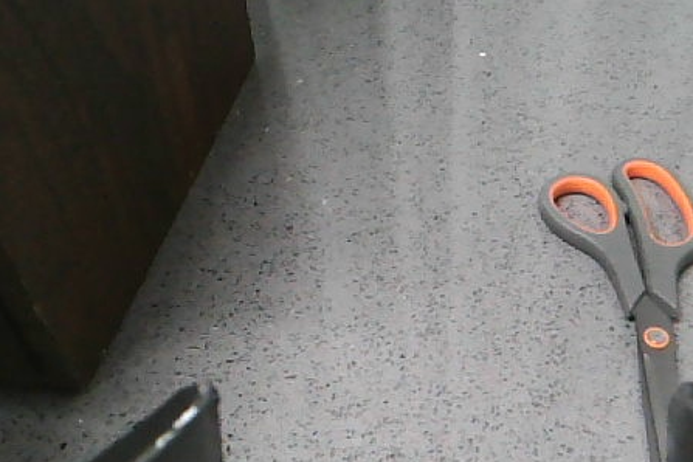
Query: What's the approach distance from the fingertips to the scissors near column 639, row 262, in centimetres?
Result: It's 23.0 centimetres.
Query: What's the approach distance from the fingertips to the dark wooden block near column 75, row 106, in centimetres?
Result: It's 18.1 centimetres.
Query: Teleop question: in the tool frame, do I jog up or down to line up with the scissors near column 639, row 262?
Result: Go down.
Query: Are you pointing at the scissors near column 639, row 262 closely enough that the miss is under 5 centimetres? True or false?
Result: False.
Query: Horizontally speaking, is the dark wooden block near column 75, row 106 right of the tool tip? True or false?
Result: False.
